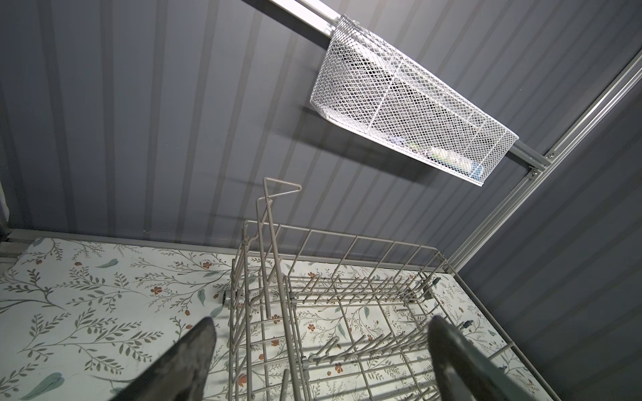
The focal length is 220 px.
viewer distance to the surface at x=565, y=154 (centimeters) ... 65.8
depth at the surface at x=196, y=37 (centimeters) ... 32.2
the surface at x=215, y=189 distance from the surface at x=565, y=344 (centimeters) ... 95.9
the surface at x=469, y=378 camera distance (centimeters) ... 6.9
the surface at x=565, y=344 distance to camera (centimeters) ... 59.9
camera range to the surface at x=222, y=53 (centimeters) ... 33.9
